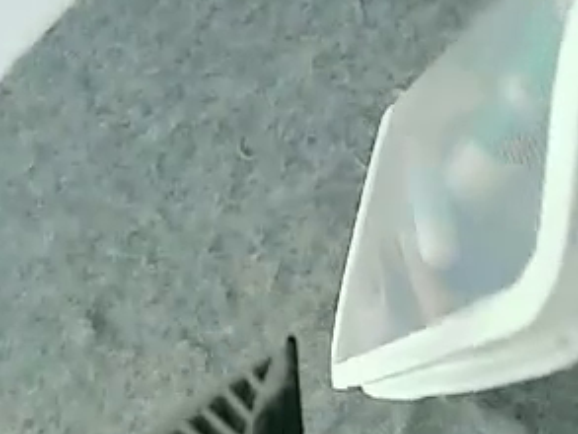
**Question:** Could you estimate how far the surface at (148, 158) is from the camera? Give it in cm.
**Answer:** ~47.0 centimetres.

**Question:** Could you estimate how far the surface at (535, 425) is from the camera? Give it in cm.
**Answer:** ~31.8 centimetres.

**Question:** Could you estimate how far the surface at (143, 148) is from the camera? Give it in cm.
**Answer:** ~47.5 centimetres.

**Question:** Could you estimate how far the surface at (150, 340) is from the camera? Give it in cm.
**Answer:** ~42.2 centimetres.

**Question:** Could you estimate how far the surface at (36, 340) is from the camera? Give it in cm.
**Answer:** ~44.8 centimetres.

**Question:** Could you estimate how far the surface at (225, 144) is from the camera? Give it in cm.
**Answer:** ~45.4 centimetres.

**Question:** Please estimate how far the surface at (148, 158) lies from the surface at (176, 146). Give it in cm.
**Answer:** ~1.6 centimetres.

